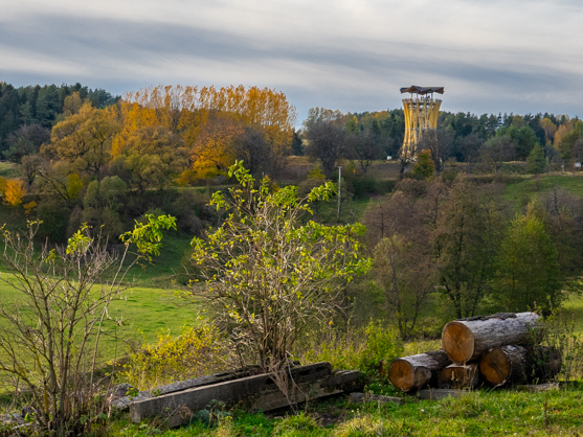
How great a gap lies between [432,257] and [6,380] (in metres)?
32.2

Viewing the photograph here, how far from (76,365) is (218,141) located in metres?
73.3

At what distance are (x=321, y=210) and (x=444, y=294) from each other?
2505cm

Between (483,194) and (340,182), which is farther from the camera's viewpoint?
(340,182)

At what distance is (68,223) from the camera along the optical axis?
2487 inches

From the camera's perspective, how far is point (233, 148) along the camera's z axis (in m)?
79.3

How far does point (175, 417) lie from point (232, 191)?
3996mm

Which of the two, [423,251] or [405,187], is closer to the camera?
[423,251]

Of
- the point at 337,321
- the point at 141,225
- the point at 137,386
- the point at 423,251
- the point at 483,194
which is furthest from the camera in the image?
the point at 483,194

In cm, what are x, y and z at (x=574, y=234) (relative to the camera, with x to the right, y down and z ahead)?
(2463, 141, 5655)

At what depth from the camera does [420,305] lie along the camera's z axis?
3841 centimetres

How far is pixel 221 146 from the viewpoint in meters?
79.7

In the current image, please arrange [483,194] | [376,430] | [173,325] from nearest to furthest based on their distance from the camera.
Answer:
1. [376,430]
2. [173,325]
3. [483,194]

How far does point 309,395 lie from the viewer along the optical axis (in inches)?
391

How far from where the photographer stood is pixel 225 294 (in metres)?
10.6

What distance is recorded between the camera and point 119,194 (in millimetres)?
64265

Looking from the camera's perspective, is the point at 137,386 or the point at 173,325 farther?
the point at 173,325

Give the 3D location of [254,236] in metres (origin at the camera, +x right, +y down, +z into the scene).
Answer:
(-0.57, 0.30, 10.63)

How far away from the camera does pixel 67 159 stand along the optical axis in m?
71.6

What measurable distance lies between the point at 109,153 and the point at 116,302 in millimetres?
42178

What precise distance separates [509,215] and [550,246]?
1816 centimetres

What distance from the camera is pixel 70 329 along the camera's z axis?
766cm

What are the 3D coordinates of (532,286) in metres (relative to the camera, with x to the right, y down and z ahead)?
(14.43, 4.11, 38.96)
